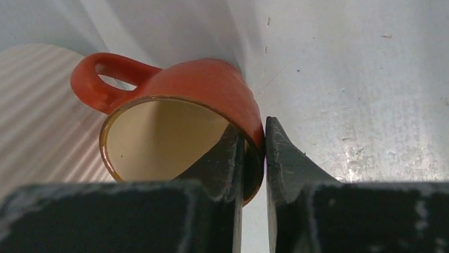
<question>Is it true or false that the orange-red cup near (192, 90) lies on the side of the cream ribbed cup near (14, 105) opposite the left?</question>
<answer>true</answer>
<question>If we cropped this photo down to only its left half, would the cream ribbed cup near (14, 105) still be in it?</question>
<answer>yes</answer>
